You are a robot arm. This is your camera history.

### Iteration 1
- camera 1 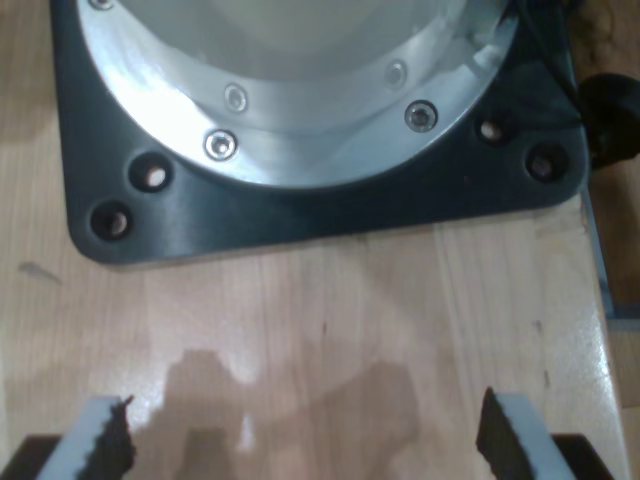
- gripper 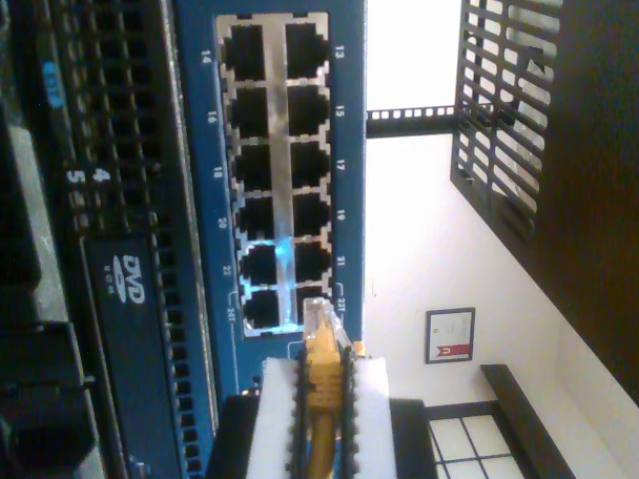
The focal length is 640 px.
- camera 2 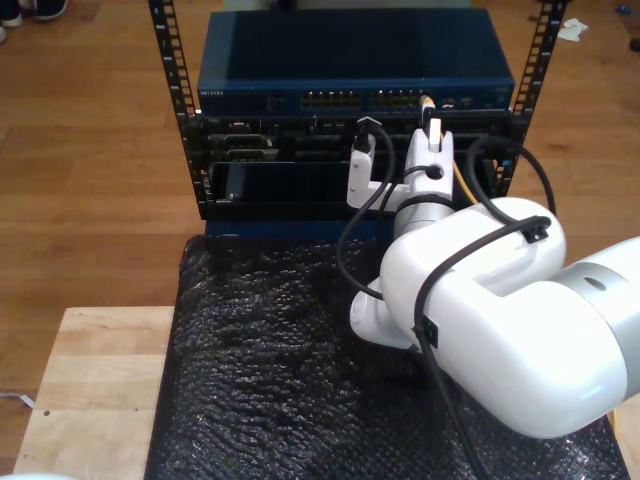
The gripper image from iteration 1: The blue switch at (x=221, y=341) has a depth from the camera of 7.2 in.

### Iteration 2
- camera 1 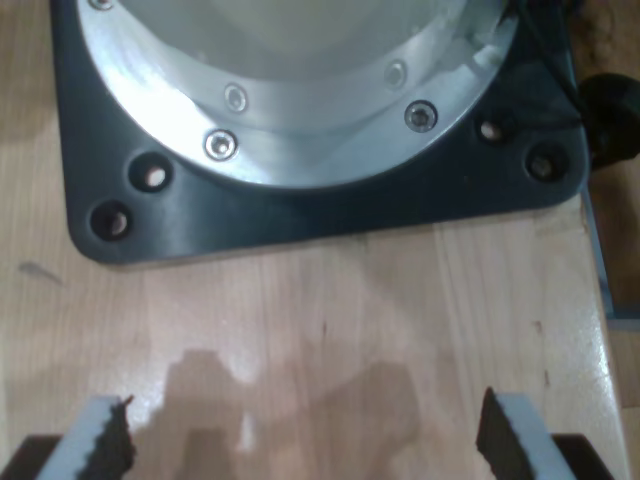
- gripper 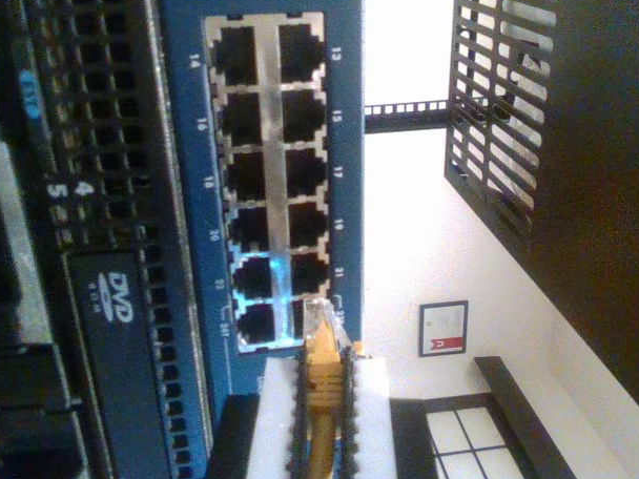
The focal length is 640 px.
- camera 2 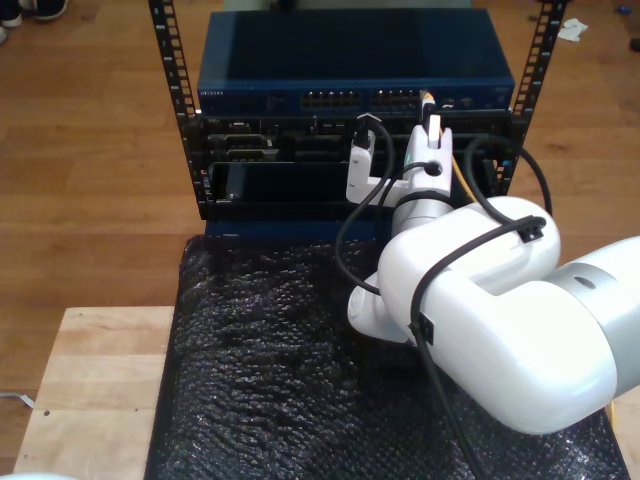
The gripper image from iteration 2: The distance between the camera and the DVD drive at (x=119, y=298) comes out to 6.0 in.
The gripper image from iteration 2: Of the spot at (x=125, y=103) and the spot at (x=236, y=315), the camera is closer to the spot at (x=125, y=103).
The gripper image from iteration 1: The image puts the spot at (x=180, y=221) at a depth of 6.2 in.
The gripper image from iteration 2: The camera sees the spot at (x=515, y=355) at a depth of 169.3 in.
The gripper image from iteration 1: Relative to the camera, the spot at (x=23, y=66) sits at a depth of 5.3 in.
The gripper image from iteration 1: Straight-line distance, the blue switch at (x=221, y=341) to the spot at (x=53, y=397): 1.8 in.
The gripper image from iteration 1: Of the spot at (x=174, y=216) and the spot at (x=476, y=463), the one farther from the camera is the spot at (x=476, y=463).
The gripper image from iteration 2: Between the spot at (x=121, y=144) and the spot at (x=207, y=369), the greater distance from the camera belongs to the spot at (x=207, y=369).
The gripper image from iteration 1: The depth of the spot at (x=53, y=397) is 6.8 in.
